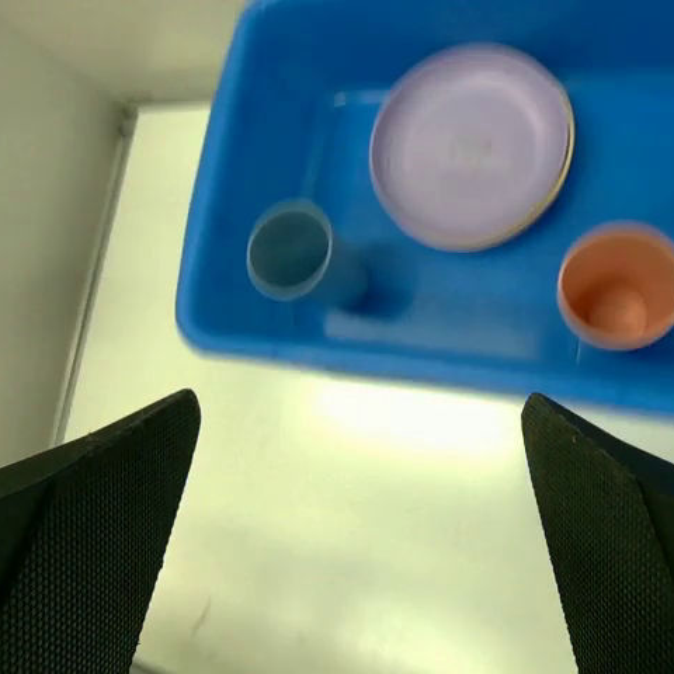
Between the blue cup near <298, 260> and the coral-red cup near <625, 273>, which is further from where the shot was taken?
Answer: blue cup
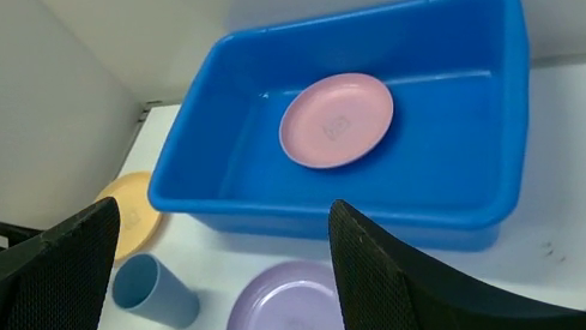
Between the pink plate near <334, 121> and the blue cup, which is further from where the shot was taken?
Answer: pink plate
